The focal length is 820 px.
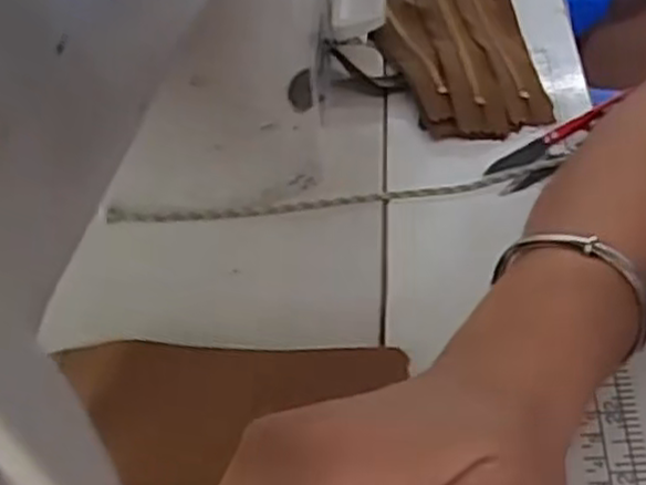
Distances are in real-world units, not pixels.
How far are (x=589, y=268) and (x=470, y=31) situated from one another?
9.08 inches

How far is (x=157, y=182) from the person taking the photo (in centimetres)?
37.9

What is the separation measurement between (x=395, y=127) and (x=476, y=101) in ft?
0.143

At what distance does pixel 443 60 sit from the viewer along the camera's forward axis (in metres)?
0.436

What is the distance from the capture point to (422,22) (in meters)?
0.483

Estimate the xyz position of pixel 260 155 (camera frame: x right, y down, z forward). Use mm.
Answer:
(-26, -38, 374)

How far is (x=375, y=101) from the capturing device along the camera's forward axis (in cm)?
44.5

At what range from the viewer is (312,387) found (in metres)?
0.314

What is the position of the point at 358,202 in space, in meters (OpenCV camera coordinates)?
(0.018, -0.018, 0.386)

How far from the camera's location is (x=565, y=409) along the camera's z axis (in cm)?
22.8

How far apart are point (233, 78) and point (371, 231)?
0.087 metres

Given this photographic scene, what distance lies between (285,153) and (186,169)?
0.043 meters

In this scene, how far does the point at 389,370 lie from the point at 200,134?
130mm

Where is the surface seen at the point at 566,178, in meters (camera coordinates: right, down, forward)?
(0.097, -0.025, 0.314)

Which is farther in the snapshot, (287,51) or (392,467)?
(287,51)

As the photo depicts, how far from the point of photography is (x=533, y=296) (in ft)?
0.832

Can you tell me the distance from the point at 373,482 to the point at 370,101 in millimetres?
293

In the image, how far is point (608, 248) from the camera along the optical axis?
0.267 m

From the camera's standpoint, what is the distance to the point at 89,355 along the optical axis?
0.326 m

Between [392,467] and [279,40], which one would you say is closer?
[392,467]
